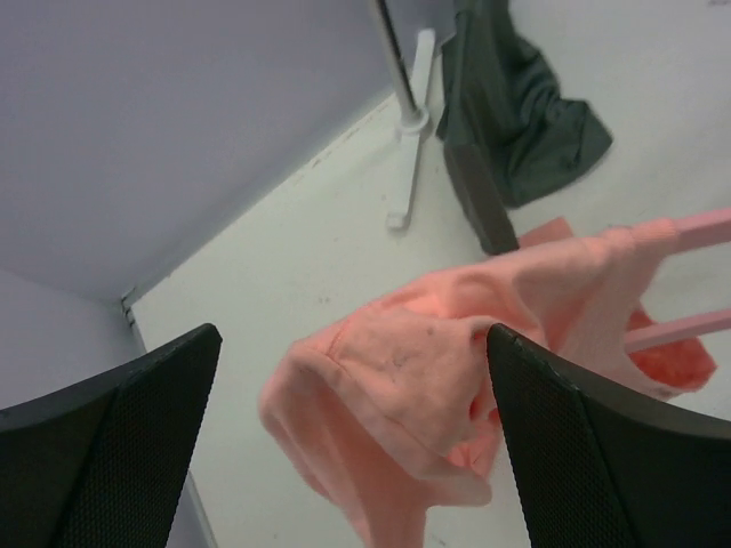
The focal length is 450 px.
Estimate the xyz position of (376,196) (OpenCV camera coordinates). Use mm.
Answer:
(6, -127, 702)

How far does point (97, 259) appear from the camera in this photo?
0.740 m

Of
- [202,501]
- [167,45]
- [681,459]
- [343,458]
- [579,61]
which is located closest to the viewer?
[681,459]

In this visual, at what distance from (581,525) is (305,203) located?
698mm

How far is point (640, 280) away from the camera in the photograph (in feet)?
0.561

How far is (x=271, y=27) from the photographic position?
61.5 centimetres

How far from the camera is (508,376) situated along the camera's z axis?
125 mm

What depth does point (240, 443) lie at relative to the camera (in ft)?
2.056

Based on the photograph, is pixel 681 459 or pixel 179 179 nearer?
pixel 681 459

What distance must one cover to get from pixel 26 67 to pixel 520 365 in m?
0.643

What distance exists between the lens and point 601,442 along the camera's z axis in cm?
8.1

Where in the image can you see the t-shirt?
(400, 377)

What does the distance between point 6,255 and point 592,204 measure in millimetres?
838

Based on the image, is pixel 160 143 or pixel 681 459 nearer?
pixel 681 459

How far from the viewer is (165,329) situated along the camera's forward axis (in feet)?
2.467

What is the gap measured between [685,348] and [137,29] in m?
0.652

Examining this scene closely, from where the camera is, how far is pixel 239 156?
73.8 cm

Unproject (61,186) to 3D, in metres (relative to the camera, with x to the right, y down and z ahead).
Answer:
(-0.441, -0.129, 0.623)

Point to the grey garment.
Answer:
(514, 103)
